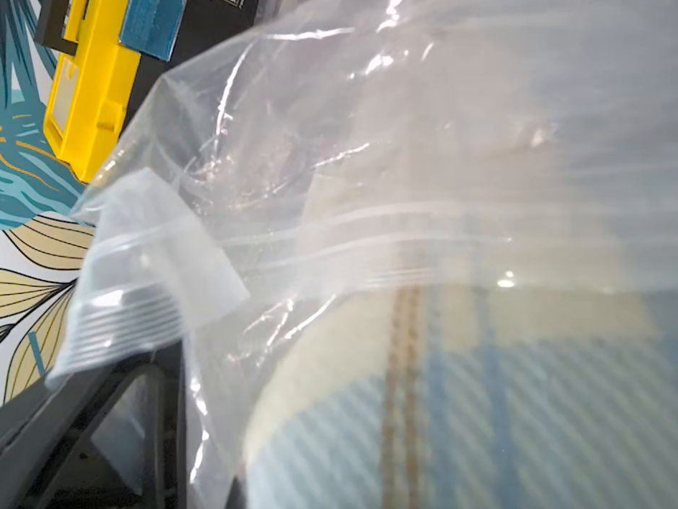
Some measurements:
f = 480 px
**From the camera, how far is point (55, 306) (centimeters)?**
Roughly 64.9 centimeters from the viewpoint.

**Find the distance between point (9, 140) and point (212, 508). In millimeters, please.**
Around 646 millimeters.

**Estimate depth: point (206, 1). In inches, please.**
Maybe 19.6 inches.

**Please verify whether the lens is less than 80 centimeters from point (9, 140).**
yes

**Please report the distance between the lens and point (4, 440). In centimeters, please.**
10.8 centimeters from the camera.

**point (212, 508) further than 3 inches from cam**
yes

